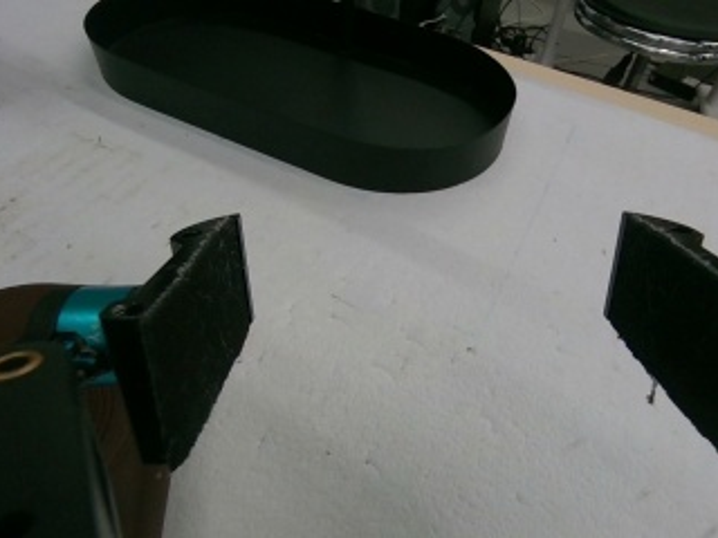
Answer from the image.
* **camera range to the tray located at <364, 158> (millimetres):** 255
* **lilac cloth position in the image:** no lilac cloth visible
